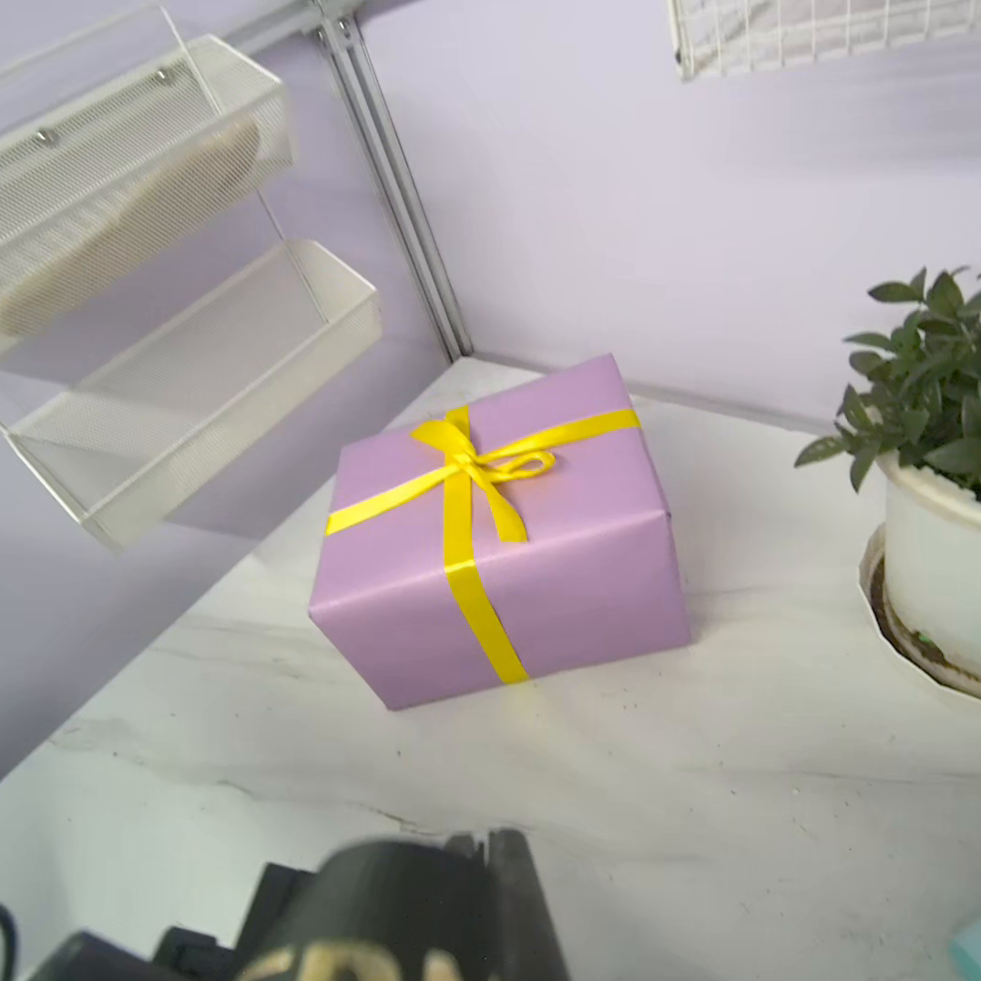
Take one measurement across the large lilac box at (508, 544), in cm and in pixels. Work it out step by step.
Real size ≈ 23.3 cm
Edges: (310, 611), (661, 494)
Size in the image = √((661 − 310)² + (611 − 494)²) = 370 px
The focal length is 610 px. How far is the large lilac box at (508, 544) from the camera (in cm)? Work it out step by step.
Depth = focal length × real size ÷ size in the image = 610 × 23.3 ÷ 370 = 38.4 cm
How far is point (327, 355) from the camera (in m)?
0.589
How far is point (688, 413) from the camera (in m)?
0.602
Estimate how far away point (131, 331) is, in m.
0.592
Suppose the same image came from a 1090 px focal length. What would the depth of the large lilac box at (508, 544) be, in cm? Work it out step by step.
Depth = focal length × real size ÷ size in the image = 1090 × 23.3 ÷ 370 = 68.6 cm
